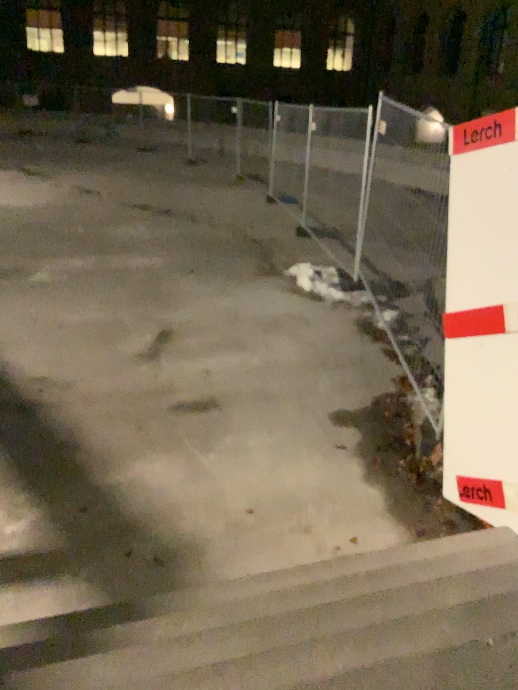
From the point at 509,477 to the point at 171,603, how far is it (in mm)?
1833

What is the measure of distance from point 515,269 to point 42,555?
8.97 feet

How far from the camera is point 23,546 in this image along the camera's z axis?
3279mm

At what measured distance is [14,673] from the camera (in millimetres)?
2053

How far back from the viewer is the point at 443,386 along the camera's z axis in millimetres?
3788

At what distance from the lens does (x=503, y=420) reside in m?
3.34

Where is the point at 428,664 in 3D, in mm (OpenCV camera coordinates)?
(451, 853, 1717)

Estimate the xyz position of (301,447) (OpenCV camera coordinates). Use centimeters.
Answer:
(28, 68, 428)

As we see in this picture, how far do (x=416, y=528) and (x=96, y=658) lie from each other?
1.95 m

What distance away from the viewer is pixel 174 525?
11.5 feet

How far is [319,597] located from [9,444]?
2450 mm

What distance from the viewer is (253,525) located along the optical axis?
11.5 feet

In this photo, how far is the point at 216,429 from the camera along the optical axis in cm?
444

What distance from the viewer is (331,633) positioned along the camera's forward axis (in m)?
2.06

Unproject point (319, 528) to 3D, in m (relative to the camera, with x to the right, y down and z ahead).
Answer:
(0.33, 0.99, 3.48)

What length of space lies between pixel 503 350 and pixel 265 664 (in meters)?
2.12

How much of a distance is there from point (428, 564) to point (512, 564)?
1.10 ft

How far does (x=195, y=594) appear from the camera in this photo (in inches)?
105
